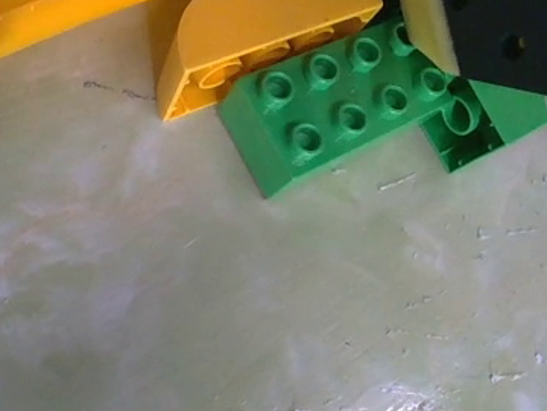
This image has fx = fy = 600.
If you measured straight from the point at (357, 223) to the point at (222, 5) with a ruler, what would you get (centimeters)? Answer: Somewhere around 7.6 cm.
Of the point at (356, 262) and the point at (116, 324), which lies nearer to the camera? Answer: It's the point at (116, 324).
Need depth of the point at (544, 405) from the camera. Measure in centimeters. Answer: 19.0 cm.
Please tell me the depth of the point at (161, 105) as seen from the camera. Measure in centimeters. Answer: Depth: 16.9 cm.
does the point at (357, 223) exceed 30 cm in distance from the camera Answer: no
